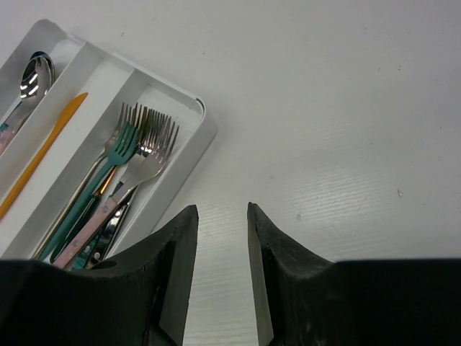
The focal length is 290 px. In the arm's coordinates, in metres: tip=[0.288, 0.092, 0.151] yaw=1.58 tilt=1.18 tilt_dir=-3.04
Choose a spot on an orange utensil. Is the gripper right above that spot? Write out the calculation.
Orange utensil: pixel (42, 152)
Going straight down, the gripper lands at: (256, 234)
Offset right in the image ≈ -0.247 m
Offset up in the image ≈ 0.100 m
Image right, in the arm's axes = (cos(yaw), sin(yaw)) = (cos(1.58), sin(1.58)) = (-0.009, 1.000)
Image up, in the arm's axes = (-sin(yaw), cos(yaw)) = (-1.000, -0.009)
Move = offset right × image right + offset up × image up = -0.247 × (-0.009, 1.000) + 0.100 × (-1.000, -0.009) = (-0.098, -0.248) m
Goal = tip + move = (0.288, 0.092) + (-0.098, -0.248) = (0.190, -0.156) m
Length of the move = √((-0.098)² + (-0.248)²) = 0.267 m
Lined up (within 0.02 m)? 0.267 ≥ 0.02, so no
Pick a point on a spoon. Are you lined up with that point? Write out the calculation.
Spoon: pixel (33, 74)
Going straight down, the gripper lands at: (256, 234)
Offset right in the image ≈ -0.252 m
Offset up in the image ≈ 0.188 m
Image right, in the arm's axes = (cos(yaw), sin(yaw)) = (cos(1.58), sin(1.58)) = (-0.009, 1.000)
Image up, in the arm's axes = (-sin(yaw), cos(yaw)) = (-1.000, -0.009)
Move = offset right × image right + offset up × image up = -0.252 × (-0.009, 1.000) + 0.188 × (-1.000, -0.009) = (-0.186, -0.254) m
Goal = tip + move = (0.288, 0.092) + (-0.186, -0.254) = (0.102, -0.162) m
Length of the move = √((-0.186)² + (-0.254)²) = 0.315 m
Lined up (within 0.02 m)? 0.315 ≥ 0.02, so no
